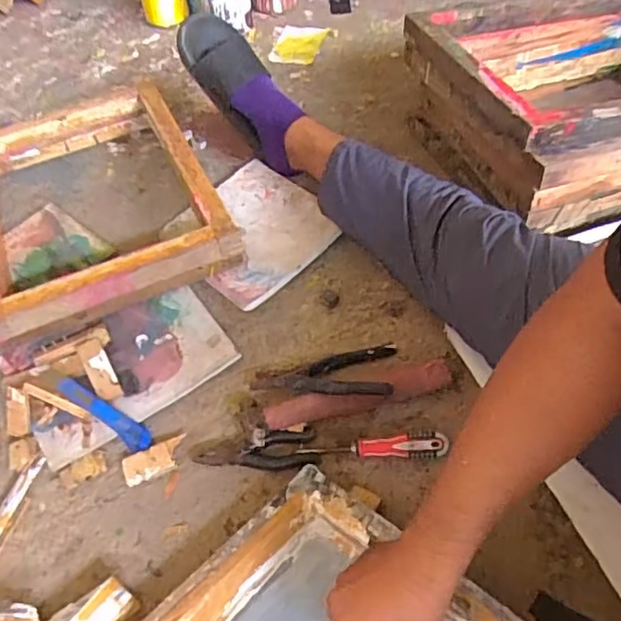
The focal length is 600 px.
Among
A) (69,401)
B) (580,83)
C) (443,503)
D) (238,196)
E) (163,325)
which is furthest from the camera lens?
(580,83)

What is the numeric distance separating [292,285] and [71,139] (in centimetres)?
50.8

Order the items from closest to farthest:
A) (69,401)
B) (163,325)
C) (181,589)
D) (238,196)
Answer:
(181,589) → (69,401) → (163,325) → (238,196)

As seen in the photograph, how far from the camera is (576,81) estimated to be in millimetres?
1060

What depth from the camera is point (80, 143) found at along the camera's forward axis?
1.068 metres

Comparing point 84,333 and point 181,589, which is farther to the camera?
point 84,333

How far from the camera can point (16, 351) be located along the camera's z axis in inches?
31.54

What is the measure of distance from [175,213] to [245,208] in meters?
0.113

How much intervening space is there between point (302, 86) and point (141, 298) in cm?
56.3

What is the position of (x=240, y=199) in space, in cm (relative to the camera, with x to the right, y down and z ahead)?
(-11.2, -17.7, 96.5)

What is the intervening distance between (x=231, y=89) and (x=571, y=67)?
0.573 m

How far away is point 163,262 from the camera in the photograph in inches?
31.68

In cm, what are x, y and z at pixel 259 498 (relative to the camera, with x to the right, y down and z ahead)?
(-5.9, 21.4, 67.1)

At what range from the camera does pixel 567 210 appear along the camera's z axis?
82.9cm

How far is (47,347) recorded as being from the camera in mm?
790

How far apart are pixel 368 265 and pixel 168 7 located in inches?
32.28

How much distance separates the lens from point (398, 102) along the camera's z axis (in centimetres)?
109.2

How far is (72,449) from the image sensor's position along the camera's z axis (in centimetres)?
71.6

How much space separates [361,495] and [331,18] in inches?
41.21

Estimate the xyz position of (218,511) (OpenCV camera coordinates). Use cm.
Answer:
(-10.4, 22.7, 66.6)

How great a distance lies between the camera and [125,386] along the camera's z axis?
76.2cm

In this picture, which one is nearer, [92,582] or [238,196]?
[92,582]

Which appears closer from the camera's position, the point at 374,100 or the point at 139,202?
the point at 139,202
